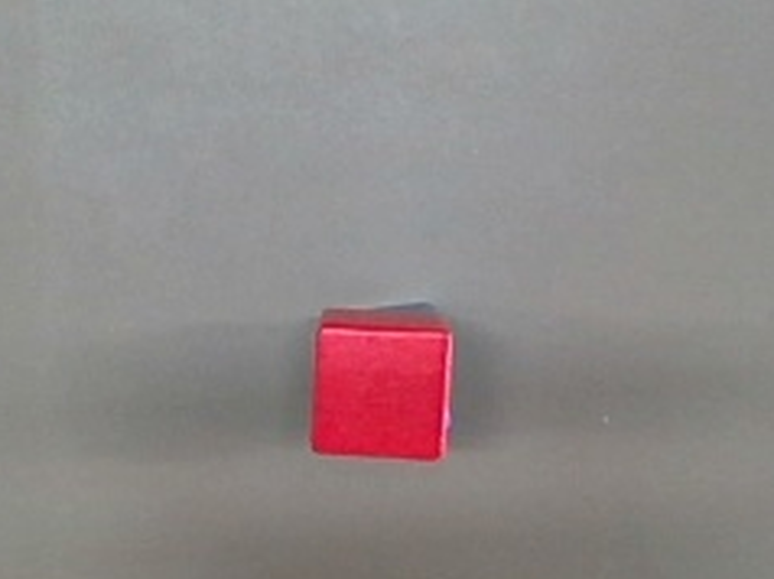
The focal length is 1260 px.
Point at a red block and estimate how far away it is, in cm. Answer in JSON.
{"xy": [382, 362], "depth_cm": 46.5}
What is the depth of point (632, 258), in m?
0.553
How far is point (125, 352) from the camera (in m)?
0.564
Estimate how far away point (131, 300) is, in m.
0.561
